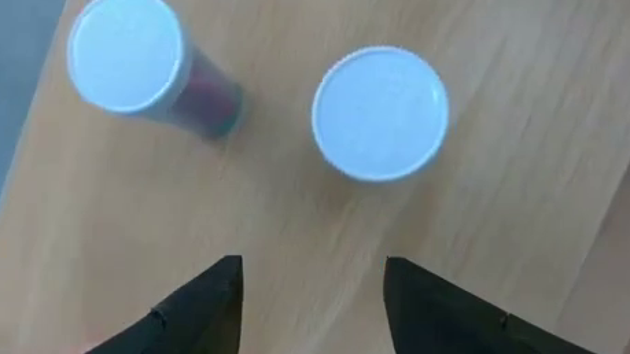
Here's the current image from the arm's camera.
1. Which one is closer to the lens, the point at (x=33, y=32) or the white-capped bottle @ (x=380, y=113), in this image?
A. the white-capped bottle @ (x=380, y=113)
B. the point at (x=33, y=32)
A
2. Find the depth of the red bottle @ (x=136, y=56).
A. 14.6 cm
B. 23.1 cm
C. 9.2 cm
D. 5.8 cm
C
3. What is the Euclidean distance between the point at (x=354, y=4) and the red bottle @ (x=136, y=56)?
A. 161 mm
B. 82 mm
B
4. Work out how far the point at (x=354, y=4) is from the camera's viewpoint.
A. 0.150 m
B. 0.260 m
A
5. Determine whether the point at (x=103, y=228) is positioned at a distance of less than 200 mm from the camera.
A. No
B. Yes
B
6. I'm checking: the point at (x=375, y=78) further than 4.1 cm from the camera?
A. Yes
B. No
A
